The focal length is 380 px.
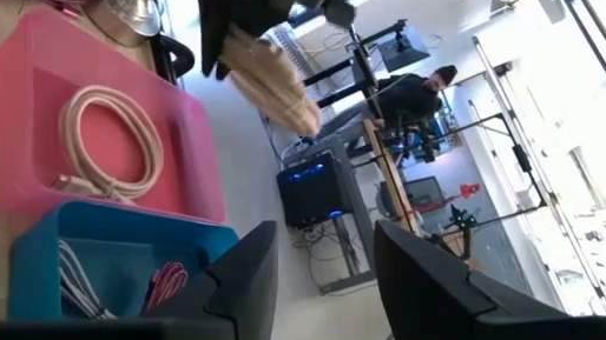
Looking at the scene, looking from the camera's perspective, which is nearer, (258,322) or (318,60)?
(258,322)

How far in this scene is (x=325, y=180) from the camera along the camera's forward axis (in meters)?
2.889

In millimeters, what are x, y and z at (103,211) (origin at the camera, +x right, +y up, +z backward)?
(-177, -37, -334)

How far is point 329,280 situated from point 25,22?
307.8cm

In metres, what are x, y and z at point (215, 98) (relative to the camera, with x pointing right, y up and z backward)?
(-0.615, 0.503, -2.669)

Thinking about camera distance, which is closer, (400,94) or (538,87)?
(400,94)

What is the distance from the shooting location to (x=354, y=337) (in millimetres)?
3333

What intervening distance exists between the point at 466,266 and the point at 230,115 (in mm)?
2782

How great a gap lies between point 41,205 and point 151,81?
0.237 m

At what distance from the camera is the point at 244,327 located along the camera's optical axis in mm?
64

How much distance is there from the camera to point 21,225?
1.065 ft

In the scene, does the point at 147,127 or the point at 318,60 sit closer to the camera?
the point at 147,127

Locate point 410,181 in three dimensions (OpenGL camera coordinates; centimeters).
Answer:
(97.1, -10.6, -347.9)

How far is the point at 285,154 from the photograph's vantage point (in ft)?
11.121

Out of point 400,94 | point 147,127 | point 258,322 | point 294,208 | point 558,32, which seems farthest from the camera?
point 558,32

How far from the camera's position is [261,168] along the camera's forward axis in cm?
290.5

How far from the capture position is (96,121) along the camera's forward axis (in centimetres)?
44.5

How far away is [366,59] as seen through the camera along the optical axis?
10.385ft

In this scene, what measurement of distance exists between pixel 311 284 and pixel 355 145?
1.255 metres

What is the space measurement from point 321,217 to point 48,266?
8.536 feet

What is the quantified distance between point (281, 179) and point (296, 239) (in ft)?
1.606

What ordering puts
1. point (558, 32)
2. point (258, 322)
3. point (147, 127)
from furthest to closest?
1. point (558, 32)
2. point (147, 127)
3. point (258, 322)

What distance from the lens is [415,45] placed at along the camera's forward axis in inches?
130.24
